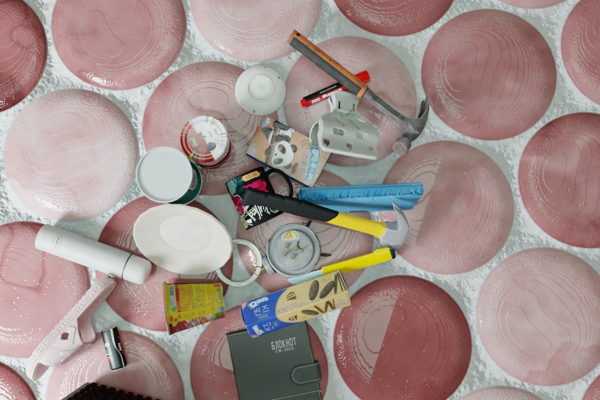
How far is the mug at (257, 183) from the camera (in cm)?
103.0
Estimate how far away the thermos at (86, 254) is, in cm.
104.1
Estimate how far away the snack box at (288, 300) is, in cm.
101.9
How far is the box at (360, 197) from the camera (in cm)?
102.4
